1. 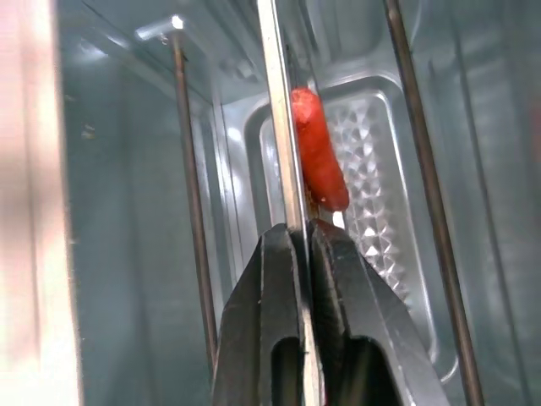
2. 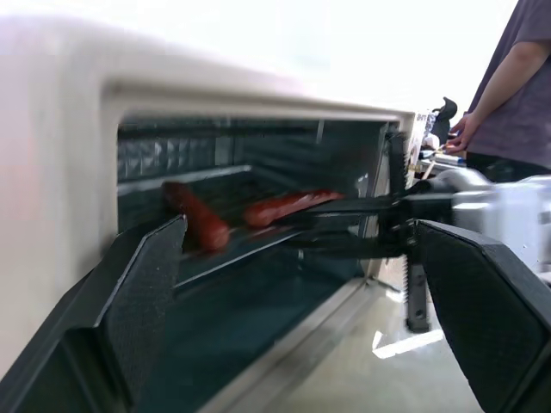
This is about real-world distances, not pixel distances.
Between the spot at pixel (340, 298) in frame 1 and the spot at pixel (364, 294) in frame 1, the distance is 5 millimeters.
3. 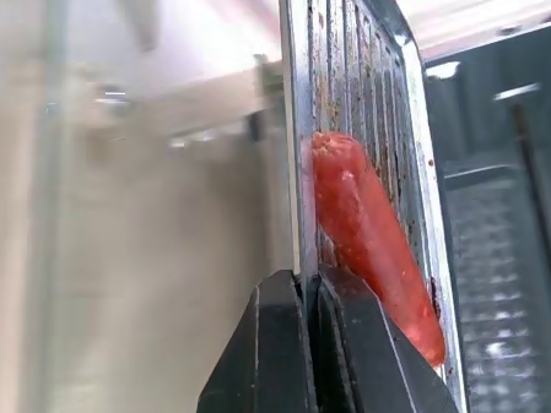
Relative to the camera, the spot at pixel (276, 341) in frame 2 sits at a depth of 278 millimeters.
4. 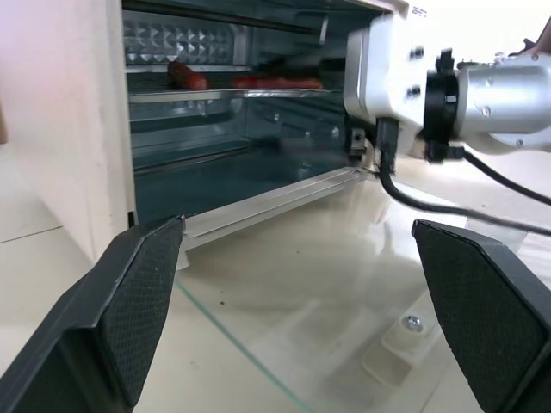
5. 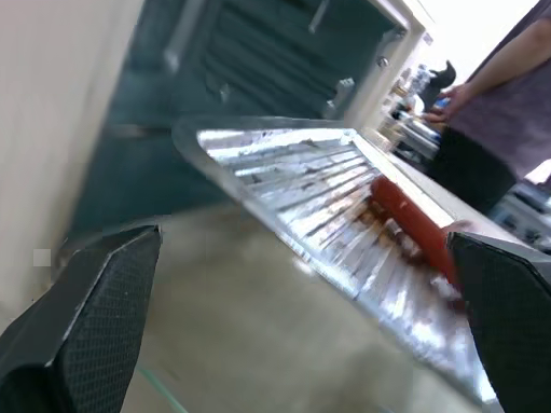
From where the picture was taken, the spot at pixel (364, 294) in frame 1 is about 63 millimeters away.
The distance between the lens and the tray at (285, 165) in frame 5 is 252 millimeters.
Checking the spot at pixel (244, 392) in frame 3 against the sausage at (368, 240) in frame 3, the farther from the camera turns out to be the sausage at (368, 240) in frame 3.
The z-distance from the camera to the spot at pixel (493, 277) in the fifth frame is 85 millimeters.
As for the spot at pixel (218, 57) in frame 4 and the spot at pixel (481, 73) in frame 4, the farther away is the spot at pixel (218, 57) in frame 4.
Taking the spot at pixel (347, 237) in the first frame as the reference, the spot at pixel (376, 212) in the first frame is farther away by 206 millimeters.
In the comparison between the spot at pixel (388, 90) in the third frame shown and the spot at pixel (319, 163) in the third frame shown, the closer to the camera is the spot at pixel (319, 163) in the third frame shown.
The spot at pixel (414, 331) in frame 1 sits 60 millimeters from the camera.
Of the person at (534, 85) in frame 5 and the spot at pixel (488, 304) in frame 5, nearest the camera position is the spot at pixel (488, 304) in frame 5.
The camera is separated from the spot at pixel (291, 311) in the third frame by 75 millimeters.
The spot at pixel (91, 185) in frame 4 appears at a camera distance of 171 millimeters.
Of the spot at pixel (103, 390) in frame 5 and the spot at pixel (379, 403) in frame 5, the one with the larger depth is the spot at pixel (379, 403) in frame 5.
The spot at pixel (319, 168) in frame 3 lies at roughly 109 millimeters from the camera.
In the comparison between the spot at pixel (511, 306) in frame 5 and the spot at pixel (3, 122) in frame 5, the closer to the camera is the spot at pixel (511, 306) in frame 5.
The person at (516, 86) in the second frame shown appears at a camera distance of 1021 millimeters.
